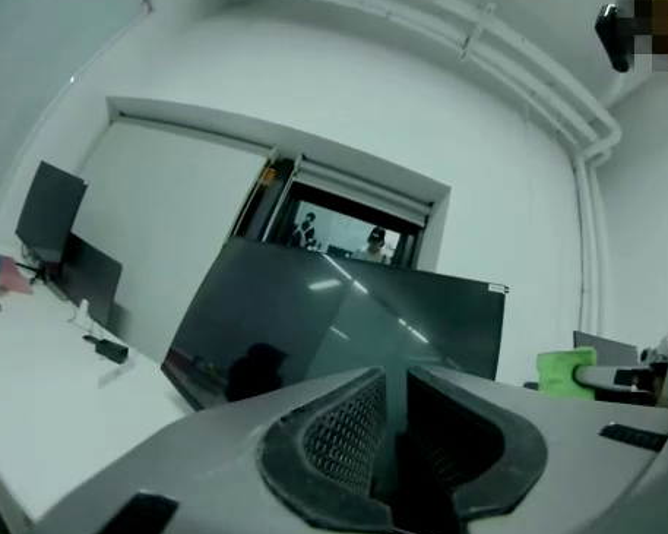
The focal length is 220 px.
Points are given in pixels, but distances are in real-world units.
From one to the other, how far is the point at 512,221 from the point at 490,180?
0.25 meters

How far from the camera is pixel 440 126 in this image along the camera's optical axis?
94.3 centimetres

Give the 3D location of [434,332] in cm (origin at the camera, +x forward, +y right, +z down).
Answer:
(27.0, 13.2, 9.1)

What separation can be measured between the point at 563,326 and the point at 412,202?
1116 mm

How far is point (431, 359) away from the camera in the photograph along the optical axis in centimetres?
25.5

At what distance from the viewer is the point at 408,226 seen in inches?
43.80

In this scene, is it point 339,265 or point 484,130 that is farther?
point 484,130

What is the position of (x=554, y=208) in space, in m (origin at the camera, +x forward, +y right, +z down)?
(0.913, 1.350, -0.369)

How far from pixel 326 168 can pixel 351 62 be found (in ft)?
2.33

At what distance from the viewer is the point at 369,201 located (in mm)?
1059

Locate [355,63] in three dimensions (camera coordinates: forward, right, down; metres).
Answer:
(1.008, 0.057, -1.177)

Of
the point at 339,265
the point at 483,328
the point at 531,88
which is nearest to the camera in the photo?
the point at 483,328

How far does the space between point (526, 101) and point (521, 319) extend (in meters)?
1.55

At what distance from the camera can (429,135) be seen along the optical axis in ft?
3.02

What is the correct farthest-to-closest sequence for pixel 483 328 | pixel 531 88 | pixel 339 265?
pixel 531 88 → pixel 339 265 → pixel 483 328

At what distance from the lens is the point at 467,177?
888 mm

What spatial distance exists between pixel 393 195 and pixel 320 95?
2.034ft

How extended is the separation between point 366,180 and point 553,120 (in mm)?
1562

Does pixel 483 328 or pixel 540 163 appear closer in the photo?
pixel 483 328

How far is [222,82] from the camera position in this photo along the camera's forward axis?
0.93m

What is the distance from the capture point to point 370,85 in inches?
38.17

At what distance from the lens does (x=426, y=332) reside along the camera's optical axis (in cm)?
27.6
